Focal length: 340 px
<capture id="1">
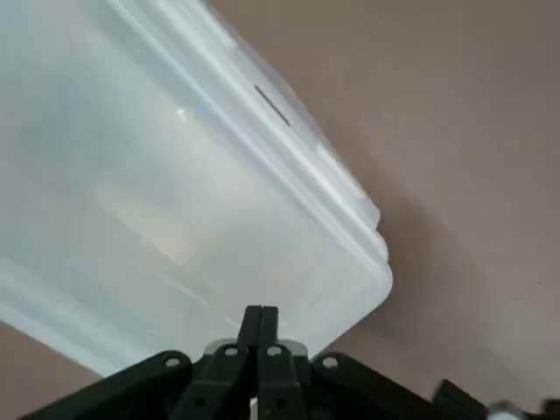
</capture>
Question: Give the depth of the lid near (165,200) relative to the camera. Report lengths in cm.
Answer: 26.5

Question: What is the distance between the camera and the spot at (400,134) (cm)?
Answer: 27.9

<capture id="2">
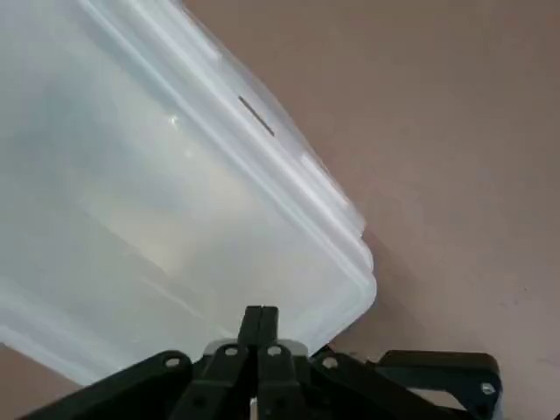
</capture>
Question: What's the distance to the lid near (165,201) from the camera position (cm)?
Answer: 26.4

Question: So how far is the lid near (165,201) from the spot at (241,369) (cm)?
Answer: 18.9

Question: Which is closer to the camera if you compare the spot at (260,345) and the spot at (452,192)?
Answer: spot at (260,345)

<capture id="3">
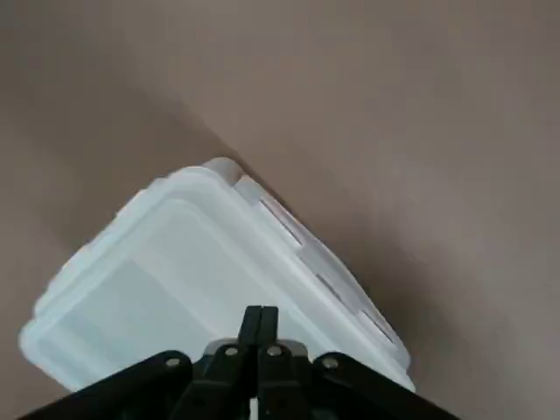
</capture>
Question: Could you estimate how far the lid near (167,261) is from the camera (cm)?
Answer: 16.7

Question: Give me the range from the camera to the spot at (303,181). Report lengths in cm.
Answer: 29.5

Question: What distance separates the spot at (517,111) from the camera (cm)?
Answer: 27.9

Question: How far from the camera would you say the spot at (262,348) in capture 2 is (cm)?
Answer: 11.4

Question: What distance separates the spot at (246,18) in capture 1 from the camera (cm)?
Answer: 23.3

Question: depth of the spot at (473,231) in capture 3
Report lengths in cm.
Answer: 31.1

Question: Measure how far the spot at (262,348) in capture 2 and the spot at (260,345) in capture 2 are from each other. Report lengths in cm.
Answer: 0.3

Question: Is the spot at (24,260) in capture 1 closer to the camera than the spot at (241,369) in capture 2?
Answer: no

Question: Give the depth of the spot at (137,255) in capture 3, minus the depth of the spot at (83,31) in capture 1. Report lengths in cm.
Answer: -5.1

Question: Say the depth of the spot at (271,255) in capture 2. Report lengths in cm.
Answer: 29.3

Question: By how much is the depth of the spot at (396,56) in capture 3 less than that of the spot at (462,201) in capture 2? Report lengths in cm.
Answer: 4.8

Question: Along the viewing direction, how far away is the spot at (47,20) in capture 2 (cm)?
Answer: 21.3

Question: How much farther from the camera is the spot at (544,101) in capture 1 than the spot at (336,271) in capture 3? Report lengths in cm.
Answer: 7.3

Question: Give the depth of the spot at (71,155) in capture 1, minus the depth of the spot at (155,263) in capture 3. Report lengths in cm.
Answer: 7.6

